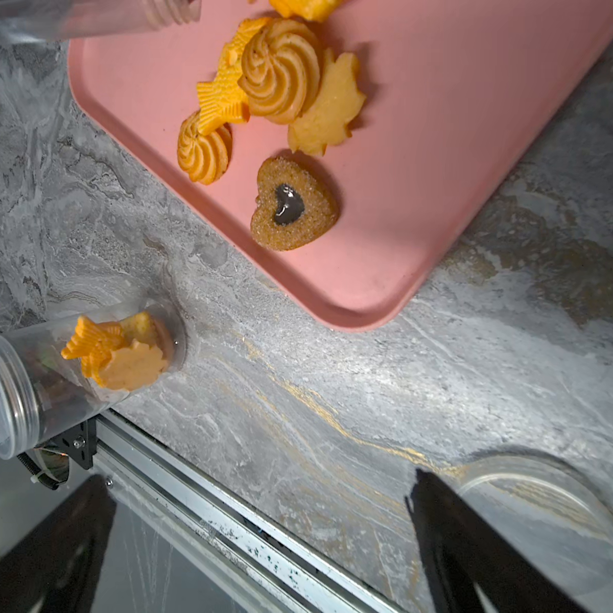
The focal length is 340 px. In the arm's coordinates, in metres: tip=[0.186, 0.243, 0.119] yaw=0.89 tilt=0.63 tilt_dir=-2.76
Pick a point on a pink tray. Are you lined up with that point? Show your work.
Pink tray: at (452, 159)
Spot straight below the gripper: (377, 368)
Error right in the image ≈ 0.028 m
Error up in the image ≈ 0.097 m
Image right, in the arm's axes = (cos(yaw), sin(yaw)) = (cos(0.89), sin(0.89)) = (0.629, 0.777)
Image up, in the arm's axes = (-sin(yaw), cos(yaw)) = (-0.777, 0.629)
Move = error right × image right + error up × image up = 0.028 × (0.629, 0.777) + 0.097 × (-0.777, 0.629) = (-0.058, 0.083) m
New position = tip + move = (0.186, 0.243) + (-0.058, 0.083) = (0.128, 0.326) m
Length of the move = √((-0.058)² + 0.083²) = 0.101 m
Lined up (within 0.02 m)? 0.101 ≥ 0.02, so no
